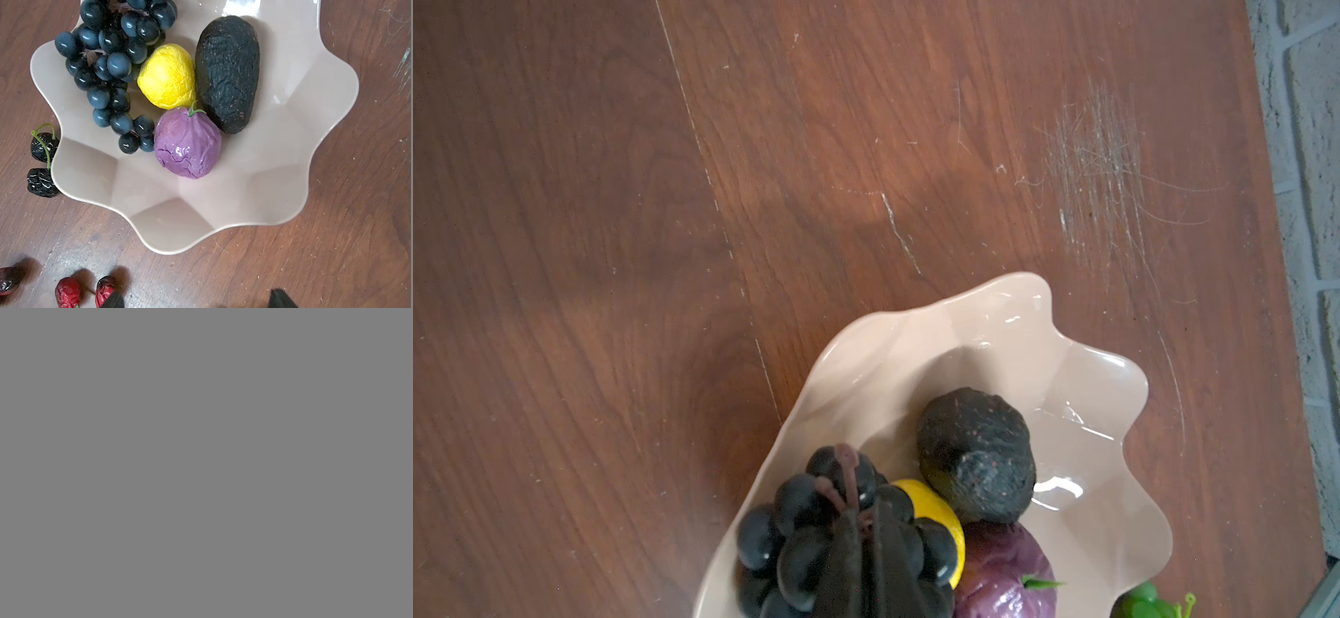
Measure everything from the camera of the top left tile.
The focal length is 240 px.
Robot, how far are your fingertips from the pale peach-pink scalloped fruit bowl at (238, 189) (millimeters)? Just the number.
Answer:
119
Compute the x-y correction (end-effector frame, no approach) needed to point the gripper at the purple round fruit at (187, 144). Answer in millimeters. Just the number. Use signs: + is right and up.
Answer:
(-6, 19)
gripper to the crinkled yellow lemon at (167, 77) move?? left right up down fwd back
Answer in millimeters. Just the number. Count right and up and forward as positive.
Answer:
(-23, 62, 150)
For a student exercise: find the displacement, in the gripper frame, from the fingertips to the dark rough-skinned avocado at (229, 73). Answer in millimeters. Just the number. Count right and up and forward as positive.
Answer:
(28, 66, 141)
